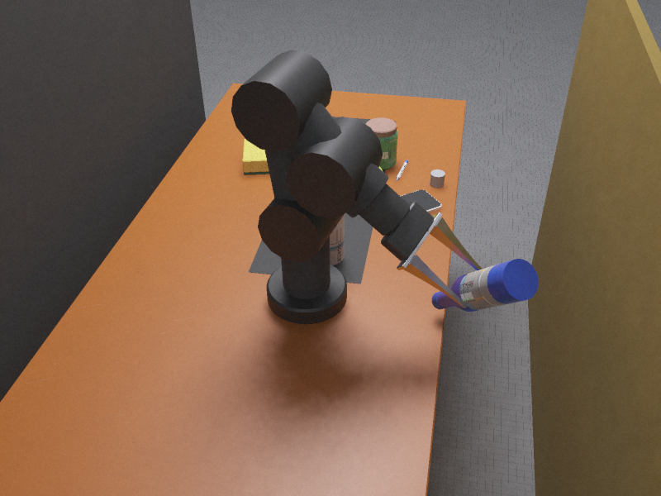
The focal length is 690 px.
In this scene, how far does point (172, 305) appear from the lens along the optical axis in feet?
4.064

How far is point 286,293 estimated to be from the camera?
1.208m

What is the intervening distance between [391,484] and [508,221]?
1.698 meters

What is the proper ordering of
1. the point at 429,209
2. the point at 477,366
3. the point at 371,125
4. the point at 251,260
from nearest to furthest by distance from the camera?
1. the point at 251,260
2. the point at 429,209
3. the point at 371,125
4. the point at 477,366

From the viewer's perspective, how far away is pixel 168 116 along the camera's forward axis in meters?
1.816

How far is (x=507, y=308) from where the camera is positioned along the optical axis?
213.4cm

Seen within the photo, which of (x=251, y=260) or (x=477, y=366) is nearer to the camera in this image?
(x=251, y=260)

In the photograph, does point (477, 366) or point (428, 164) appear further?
point (477, 366)

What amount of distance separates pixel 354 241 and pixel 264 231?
0.311 m

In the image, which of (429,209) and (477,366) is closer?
(429,209)

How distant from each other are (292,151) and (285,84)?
0.104 m

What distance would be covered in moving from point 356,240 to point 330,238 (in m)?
0.121

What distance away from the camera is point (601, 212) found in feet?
4.126

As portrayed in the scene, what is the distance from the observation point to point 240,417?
1.040 metres

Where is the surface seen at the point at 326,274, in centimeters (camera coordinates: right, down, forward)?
(-0.6, 4.6, 119.0)

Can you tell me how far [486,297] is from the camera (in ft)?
3.354

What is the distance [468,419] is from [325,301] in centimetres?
79.8

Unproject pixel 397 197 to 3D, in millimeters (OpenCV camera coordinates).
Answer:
(100, -75, 1040)

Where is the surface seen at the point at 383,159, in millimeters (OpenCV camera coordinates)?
(121, -199, 1572)

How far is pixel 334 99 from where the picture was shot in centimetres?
189.1

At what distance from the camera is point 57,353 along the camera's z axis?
3.769 ft

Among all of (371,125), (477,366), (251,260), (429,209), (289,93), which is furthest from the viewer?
(477,366)

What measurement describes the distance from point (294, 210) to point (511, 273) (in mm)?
333
